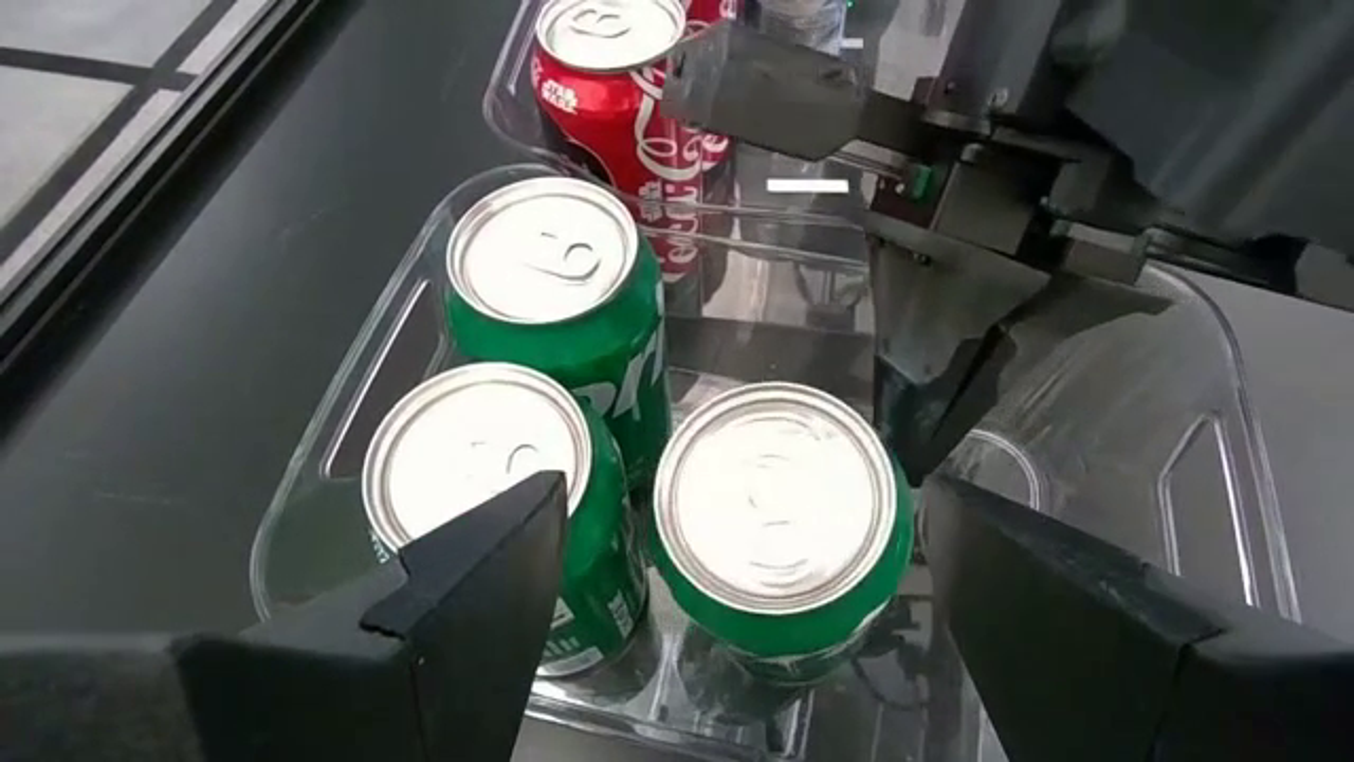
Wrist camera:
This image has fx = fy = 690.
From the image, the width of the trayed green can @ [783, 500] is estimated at 6cm.
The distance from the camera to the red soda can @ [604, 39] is 24cm.
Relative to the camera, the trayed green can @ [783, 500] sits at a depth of 16cm.
